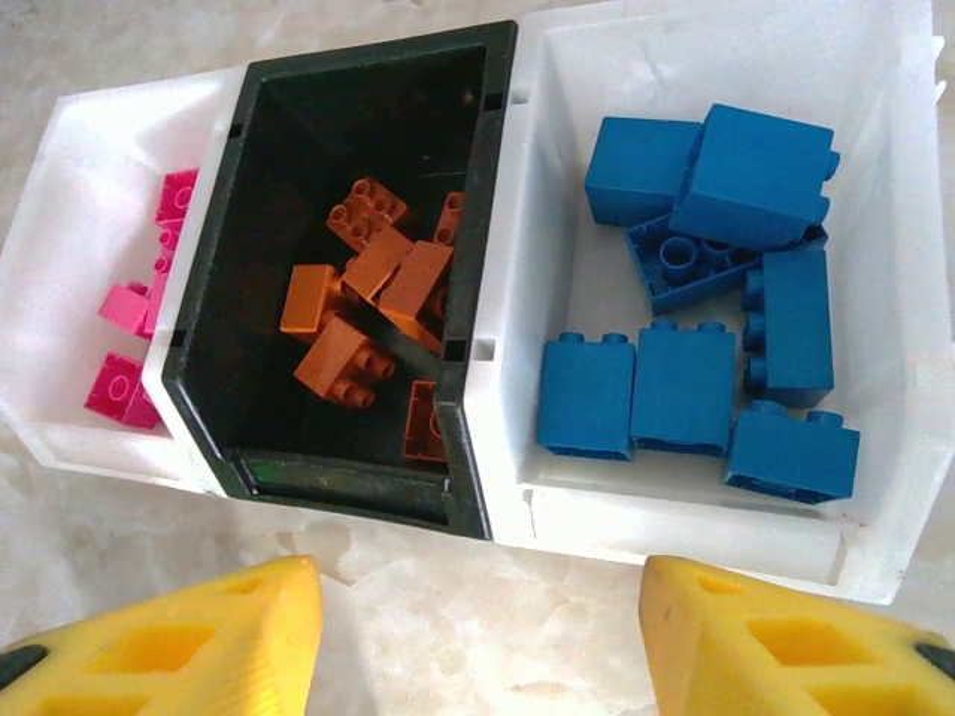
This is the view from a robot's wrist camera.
Relative to the gripper's fingertips, which is farther away, the pink lego at <117, 396> or the black container at <406, 112>? The pink lego.
Given the blue brick at <791, 458>, is the orange-brown brick at <343, 366> left or right of it in the image? Left.
In the image, is the blue brick at <791, 458> down or up with respect to the black container at <406, 112>? Down.
From where the camera sits, is the blue brick at <791, 458> farther or closer than the pink lego at <117, 396>? Closer.
To bring the orange-brown brick at <343, 366> over to the black container at <406, 112>, does the robot need to move it down or up in the image? Up.
To end up at the orange-brown brick at <343, 366>, does the blue brick at <791, 458> have to move farther from the camera or closer to it? Farther.
